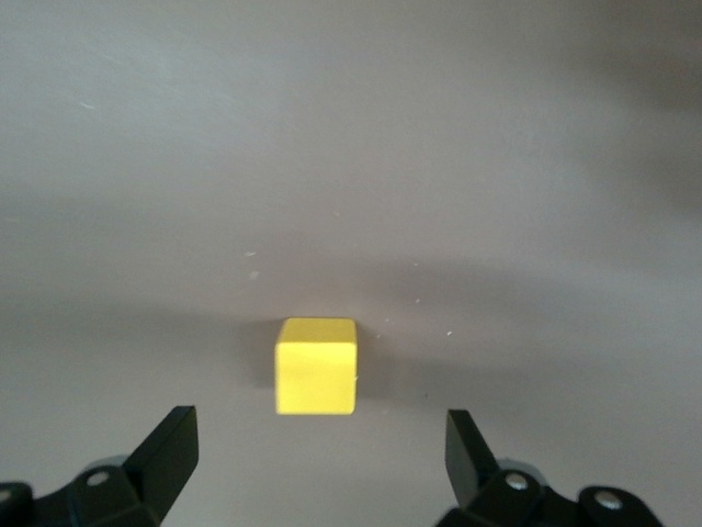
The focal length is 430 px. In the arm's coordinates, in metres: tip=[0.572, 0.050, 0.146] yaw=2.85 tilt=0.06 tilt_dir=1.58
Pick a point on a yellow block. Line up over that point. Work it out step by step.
Yellow block: pixel (315, 348)
Spot straight below the gripper: (333, 314)
Offset right in the image ≈ -0.010 m
Offset up in the image ≈ -0.009 m
Image right, in the arm's axes = (cos(yaw), sin(yaw)) = (cos(2.85), sin(2.85)) = (-0.958, 0.287)
Image up, in the arm's axes = (-sin(yaw), cos(yaw)) = (-0.287, -0.958)
Move = offset right × image right + offset up × image up = -0.010 × (-0.958, 0.287) + (-0.009) × (-0.287, -0.958) = (0.012, 0.006) m
Target = tip + move = (0.572, 0.050) + (0.012, 0.006) = (0.584, 0.056) m
Length of the move = √(0.012² + 0.006²) = 0.013 m
Lined up before the move (within 0.02 m)? 0.013 < 0.02, so yes
